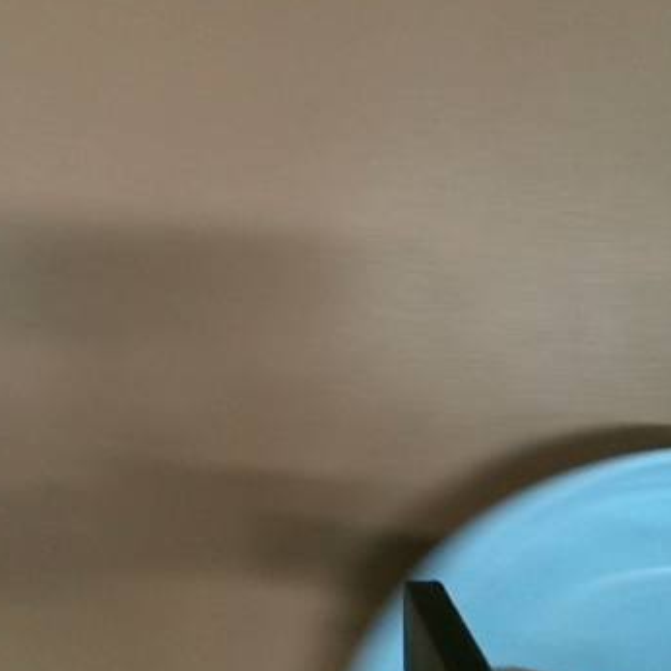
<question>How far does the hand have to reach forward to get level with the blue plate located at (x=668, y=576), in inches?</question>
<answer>1.5 inches more.</answer>
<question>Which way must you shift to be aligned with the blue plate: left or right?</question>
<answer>Confirmed: right.</answer>
